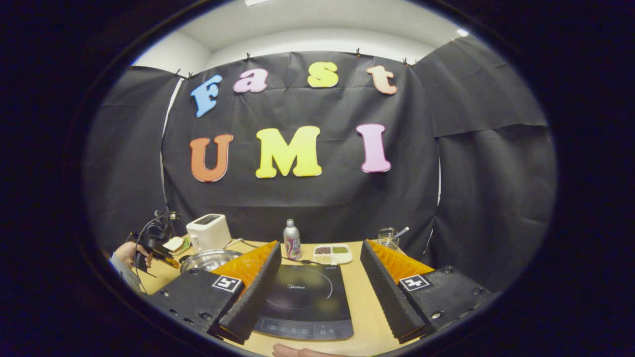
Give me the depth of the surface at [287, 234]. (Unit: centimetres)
58.2

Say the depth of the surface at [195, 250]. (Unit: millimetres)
467

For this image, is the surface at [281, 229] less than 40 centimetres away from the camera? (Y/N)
N

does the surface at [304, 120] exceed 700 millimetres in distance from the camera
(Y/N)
Y

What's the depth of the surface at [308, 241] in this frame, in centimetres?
86.6

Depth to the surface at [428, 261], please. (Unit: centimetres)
79.3

